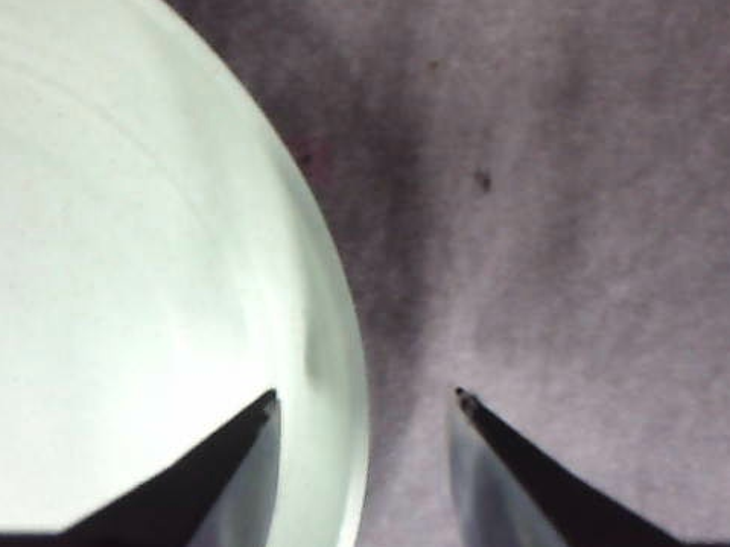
Tell me if the green plate at (73, 215) is nearer to the camera than 0.3 m. True or false?
Answer:
True.
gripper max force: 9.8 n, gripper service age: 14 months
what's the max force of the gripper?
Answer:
9.8 n
What depth would a depth sensor at the camera report for the point at (590, 462)?
Answer:
0.154 m.
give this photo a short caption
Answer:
gripper over a pale dish's edge
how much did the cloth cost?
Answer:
i can't tell what the cloth cost from a photo.
Camera-to-point at (345, 125) range?
Answer:
0.146 m.
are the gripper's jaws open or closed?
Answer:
open
